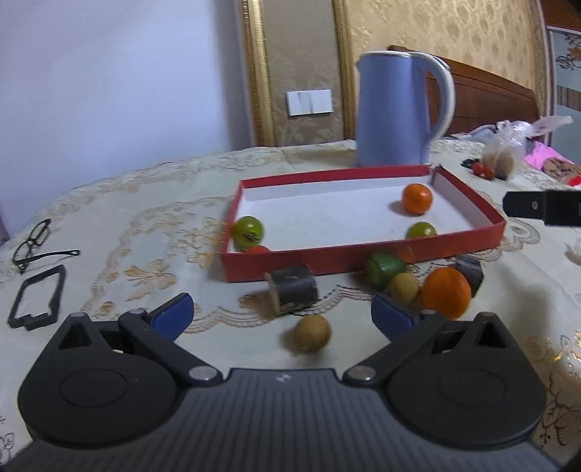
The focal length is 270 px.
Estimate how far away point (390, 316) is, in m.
0.110
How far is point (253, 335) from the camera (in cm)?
19.5
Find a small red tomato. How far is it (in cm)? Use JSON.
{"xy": [259, 249], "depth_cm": 25.2}
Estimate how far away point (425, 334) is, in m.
0.075
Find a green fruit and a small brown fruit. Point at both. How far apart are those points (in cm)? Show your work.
Green fruit: pixel (384, 265), depth ≈ 21.1 cm
Small brown fruit: pixel (312, 332), depth ≈ 17.1 cm
Gap across the image ≈ 7.4 cm
Depth gap = 21.1 − 17.1 = 4.0 cm
Distance = √(gap across the image² + depth gap²) = √(7.4² + 4.0²) = 8.4 cm
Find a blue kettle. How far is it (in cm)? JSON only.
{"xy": [395, 108], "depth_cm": 40.6}
